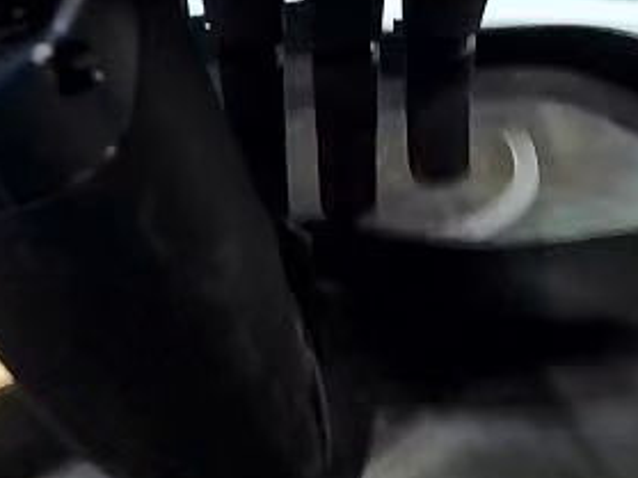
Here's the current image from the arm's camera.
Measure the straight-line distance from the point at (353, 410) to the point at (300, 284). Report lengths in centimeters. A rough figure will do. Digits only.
4
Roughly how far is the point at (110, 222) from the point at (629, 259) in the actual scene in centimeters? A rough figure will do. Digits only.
9
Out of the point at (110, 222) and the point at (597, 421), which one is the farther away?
point at (597, 421)
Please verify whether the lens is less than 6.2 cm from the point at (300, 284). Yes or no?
no
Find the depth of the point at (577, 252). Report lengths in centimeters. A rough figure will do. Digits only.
12
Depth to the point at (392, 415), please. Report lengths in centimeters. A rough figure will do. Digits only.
12
